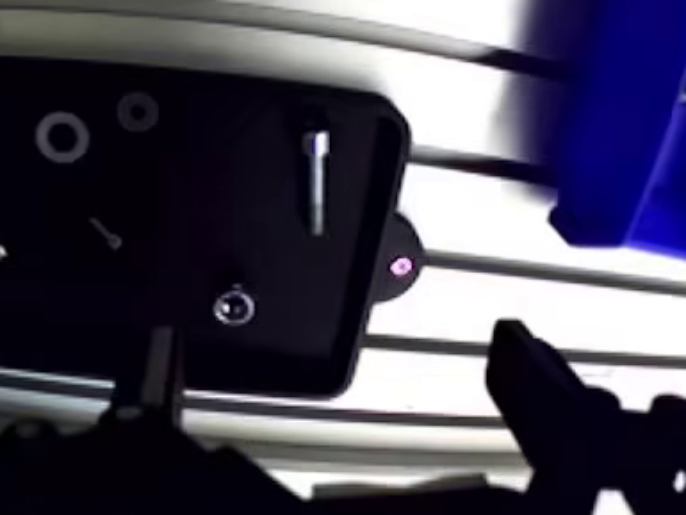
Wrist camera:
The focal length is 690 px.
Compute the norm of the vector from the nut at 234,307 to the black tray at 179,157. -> They're about 0.075 meters apart.
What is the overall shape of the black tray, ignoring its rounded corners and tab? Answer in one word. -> Rectangular
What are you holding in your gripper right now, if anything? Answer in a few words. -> Nothing, the gripper is empty.
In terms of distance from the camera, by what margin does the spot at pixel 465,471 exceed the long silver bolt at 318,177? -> 0.107 meters more distance.
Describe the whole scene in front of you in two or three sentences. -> A black tray holding a few small metal parts, including rings and a bolt, sits on a bright white surface crossed by dark grooves. Part of a blue object shows at the upper right. The dark fingers of my gripper are open along the bottom of the view.
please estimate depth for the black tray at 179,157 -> 0.281 meters or so.
